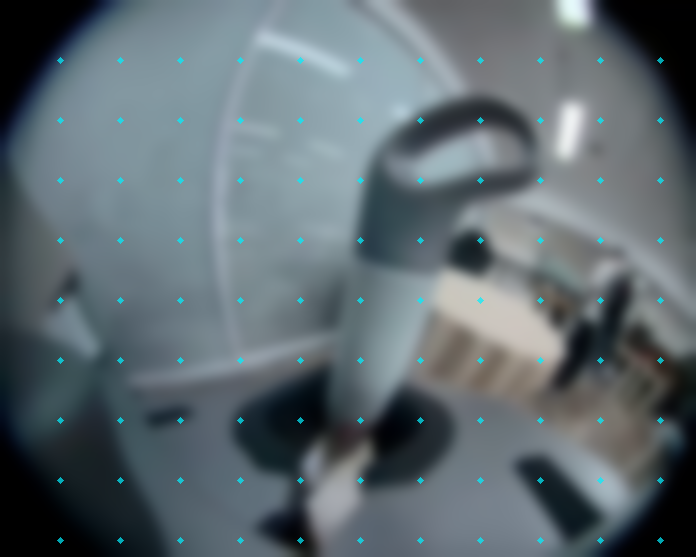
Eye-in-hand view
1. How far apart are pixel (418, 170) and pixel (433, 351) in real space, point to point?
Estimated: 1226 millimeters.
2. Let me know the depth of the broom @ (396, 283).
The camera is 51 millimeters from the broom @ (396, 283).
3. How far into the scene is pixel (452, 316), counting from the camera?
Approximately 469 millimeters.
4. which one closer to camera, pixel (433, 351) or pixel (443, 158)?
pixel (433, 351)
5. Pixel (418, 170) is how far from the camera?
Looks like 1043 millimeters.
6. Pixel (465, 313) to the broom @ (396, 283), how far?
About 604 millimeters.
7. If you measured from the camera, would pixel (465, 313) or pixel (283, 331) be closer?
Pixel (465, 313) is closer to the camera.
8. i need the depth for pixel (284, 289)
Somewhere near 859 millimeters.
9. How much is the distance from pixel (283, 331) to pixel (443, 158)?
roughly 1919 millimeters
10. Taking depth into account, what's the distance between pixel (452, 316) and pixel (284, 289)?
They're about 789 millimeters apart.
